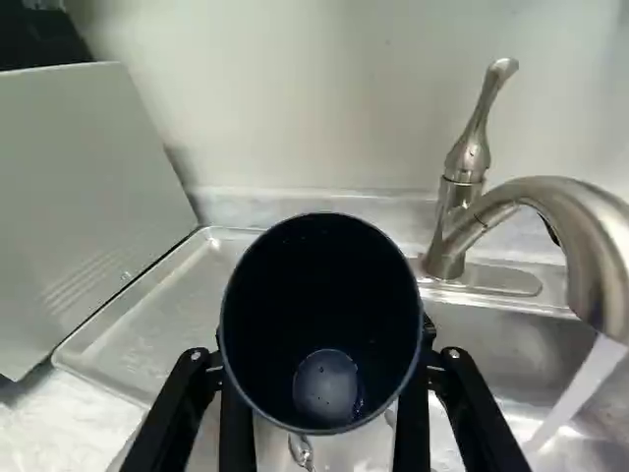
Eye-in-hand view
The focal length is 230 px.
**Where along the depth axis is the metal tray seen at <161, 300>, counting from the camera?
Options: 390 mm | 560 mm**
390 mm

**Between the surface at <71, 196> and the dark cup seen at <322, 270>, which is nearer the lens?
Options: the dark cup seen at <322, 270> | the surface at <71, 196>**
the dark cup seen at <322, 270>

**What's the camera's distance to the surface at <77, 427>?
Options: 242 mm | 121 mm | 481 mm**
242 mm

**Would the faucet seen at <560, 203> be farther from the viewpoint than the surface at <497, 33>?
Options: Yes | No**
No

**Depth reading at the surface at <168, 29>?
Options: 360 mm | 209 mm | 122 mm | 618 mm**
360 mm

**How far are the metal tray seen at <161, 300> and the faucet seen at <560, 203> from each other?
Options: 2232 mm | 818 mm | 495 mm | 1351 mm**
495 mm

**farther from camera: the surface at <74, 346> or the surface at <161, 257>?
Options: the surface at <74, 346> | the surface at <161, 257>**
the surface at <161, 257>

